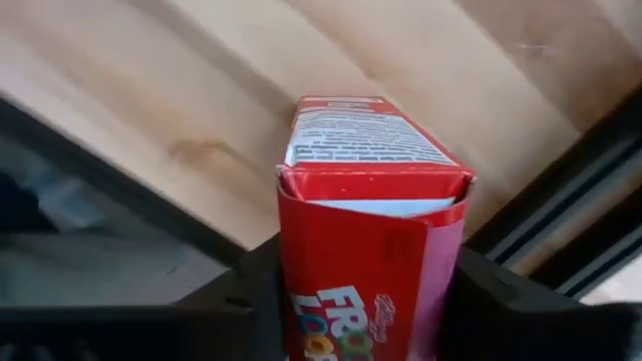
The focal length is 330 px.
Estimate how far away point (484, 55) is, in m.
0.17
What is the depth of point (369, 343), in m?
0.07
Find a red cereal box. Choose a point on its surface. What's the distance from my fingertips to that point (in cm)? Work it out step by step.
Where the fingertips would meet: at (358, 236), depth ≈ 10.9 cm
Red cereal box: at (375, 184), depth ≈ 6.5 cm
Forward = object depth - fingertip depth = 6.5 - 10.9 = -4.4 cm
Right of the fingertips ≈ -0.1 cm
Down from the fingertips ≈ -1.8 cm
Straight-line distance = √(forward² + right² + down²) = √((-4.4)² + (-0.1)² + (-1.8)²) = 4.8 cm
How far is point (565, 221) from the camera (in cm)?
18.7
